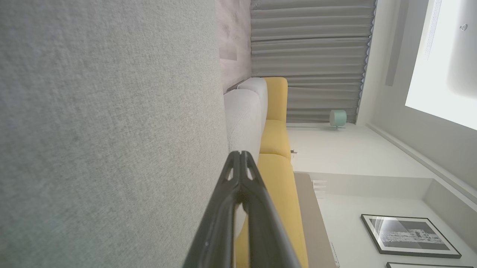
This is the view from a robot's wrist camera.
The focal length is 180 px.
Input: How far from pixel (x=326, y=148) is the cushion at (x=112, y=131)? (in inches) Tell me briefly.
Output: My estimate is 110.4 inches.
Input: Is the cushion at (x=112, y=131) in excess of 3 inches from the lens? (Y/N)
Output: Y
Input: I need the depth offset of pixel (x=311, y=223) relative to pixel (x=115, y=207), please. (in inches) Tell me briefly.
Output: Pixel (x=311, y=223) sits 49.6 inches further back.
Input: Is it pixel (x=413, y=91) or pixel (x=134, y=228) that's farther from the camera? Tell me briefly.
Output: Pixel (x=413, y=91) is deeper.
